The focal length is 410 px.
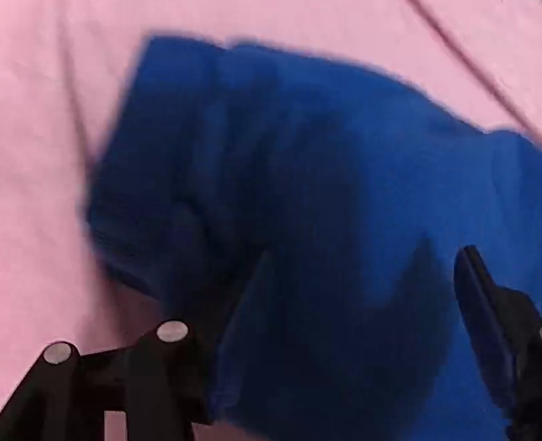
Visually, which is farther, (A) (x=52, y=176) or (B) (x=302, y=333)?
(A) (x=52, y=176)

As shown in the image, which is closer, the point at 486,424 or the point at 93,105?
the point at 486,424

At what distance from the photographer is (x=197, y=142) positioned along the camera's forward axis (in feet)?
0.451

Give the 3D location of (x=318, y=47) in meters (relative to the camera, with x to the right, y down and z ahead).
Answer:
(0.023, -0.092, 0.204)

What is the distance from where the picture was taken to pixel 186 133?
0.139 meters

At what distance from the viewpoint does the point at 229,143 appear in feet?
0.453

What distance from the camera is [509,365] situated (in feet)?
0.223

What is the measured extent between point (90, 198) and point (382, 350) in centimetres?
11.1

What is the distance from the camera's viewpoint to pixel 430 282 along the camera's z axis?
4.98 inches

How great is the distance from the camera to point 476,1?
241mm

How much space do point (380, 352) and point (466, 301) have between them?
3.8 centimetres

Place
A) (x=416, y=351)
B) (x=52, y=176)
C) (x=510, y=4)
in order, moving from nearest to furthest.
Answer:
(x=416, y=351) < (x=52, y=176) < (x=510, y=4)

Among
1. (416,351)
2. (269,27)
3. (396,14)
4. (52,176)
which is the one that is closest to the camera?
(416,351)

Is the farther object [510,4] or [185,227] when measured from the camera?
[510,4]

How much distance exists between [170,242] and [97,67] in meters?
0.098

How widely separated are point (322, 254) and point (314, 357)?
0.035m

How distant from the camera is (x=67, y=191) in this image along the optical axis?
0.157m

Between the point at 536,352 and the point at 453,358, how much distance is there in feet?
0.212

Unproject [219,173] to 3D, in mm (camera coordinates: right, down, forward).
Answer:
(-17, -15, 136)

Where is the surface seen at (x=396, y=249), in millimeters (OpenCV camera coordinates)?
(40, 10, 127)

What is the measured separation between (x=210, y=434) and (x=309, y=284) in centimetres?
7.1

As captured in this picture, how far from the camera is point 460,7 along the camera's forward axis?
235 mm

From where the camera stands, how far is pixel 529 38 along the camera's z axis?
25.0cm
